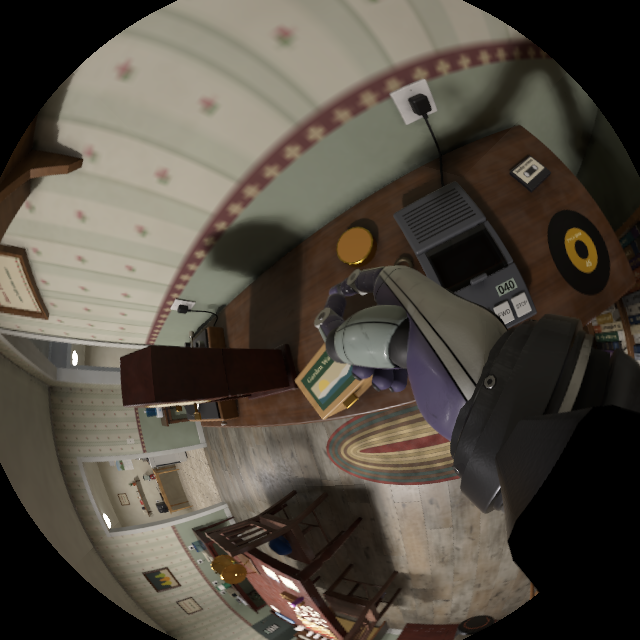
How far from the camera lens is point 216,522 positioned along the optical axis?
6.229ft

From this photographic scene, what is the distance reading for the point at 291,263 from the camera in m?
0.573

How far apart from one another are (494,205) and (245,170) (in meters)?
0.493

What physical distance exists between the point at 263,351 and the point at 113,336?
36.18 inches

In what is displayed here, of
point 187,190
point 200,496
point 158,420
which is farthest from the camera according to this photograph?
point 200,496

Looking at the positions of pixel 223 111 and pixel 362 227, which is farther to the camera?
pixel 362 227

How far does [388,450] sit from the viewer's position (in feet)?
3.536

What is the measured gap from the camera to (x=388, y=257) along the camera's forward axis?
40.6 cm

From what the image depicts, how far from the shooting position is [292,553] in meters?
0.860

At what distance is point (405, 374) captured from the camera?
0.430 feet

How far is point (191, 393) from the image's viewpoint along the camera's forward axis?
306 millimetres

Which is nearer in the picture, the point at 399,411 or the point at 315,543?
the point at 399,411

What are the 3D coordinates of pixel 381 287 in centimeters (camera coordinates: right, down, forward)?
(3.3, -1.8, 11.0)

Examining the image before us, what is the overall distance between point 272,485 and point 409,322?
2.347 m

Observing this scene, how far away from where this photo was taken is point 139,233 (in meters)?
0.338

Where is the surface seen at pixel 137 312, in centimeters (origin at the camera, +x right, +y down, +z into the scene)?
(-72.0, -3.0, 61.3)

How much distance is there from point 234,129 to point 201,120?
0.202 ft

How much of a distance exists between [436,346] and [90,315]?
104.3cm

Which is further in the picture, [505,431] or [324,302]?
[324,302]

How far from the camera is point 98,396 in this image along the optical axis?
5.041ft

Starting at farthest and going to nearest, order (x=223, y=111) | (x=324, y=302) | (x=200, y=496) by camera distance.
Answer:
1. (x=200, y=496)
2. (x=324, y=302)
3. (x=223, y=111)

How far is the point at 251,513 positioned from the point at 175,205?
323.1cm

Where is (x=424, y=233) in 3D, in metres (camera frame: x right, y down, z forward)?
(0.178, -0.147, 0.309)
